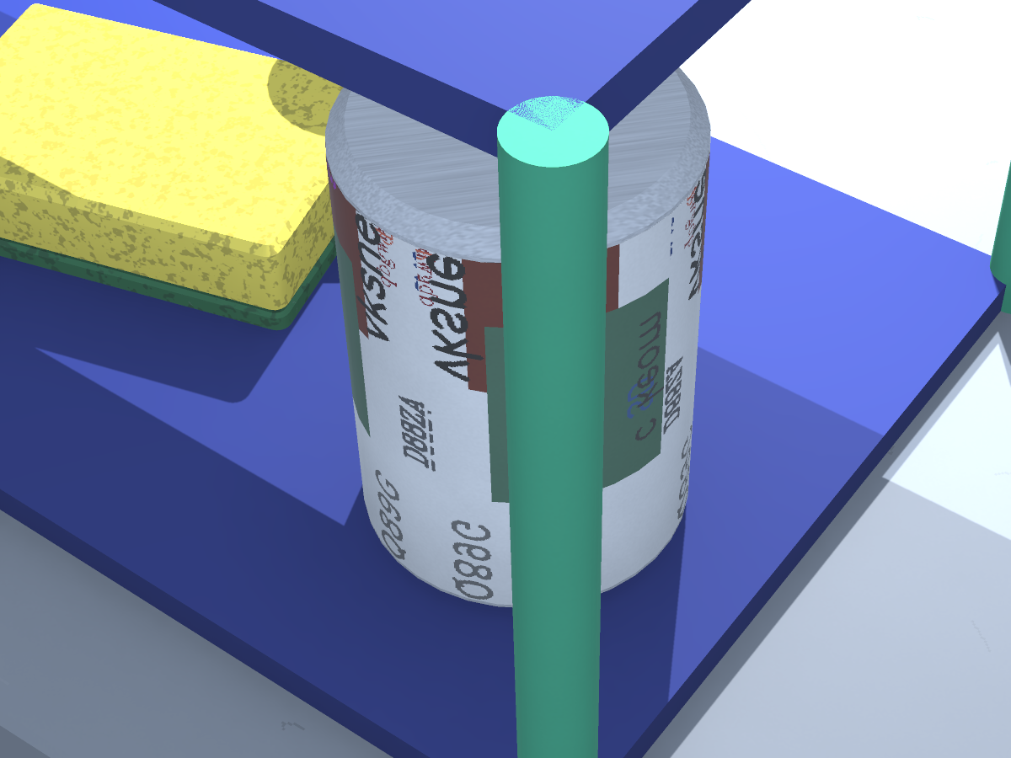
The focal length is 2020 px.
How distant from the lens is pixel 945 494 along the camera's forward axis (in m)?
0.47

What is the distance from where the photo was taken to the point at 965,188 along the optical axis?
1.795 ft

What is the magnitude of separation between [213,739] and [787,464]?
145 mm

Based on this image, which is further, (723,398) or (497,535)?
(723,398)

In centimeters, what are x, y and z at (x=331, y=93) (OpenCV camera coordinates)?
(-4.5, -7.4, 52.3)

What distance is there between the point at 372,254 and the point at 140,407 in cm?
12.8

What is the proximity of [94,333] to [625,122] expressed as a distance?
0.18 m

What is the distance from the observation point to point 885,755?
1.385ft

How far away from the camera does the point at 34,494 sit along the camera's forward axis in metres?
0.47

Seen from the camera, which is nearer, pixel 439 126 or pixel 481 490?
pixel 439 126

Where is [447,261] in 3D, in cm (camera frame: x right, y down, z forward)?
(-1.0, -2.1, 36.5)

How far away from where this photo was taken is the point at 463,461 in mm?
403

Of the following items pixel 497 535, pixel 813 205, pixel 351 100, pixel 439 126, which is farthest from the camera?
pixel 813 205

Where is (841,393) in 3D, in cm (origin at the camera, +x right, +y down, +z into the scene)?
(8.0, 0.4, 48.2)

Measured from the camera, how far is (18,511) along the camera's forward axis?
46.9cm

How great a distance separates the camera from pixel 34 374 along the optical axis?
1.617ft

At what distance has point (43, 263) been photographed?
0.52 meters

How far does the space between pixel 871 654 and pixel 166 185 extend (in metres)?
0.20

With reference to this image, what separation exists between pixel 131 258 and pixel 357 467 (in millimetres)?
84

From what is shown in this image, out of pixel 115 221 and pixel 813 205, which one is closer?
pixel 115 221

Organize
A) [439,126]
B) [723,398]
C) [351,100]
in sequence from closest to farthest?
[439,126] → [351,100] → [723,398]

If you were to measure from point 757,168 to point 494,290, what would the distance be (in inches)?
7.52

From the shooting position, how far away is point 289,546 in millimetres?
453
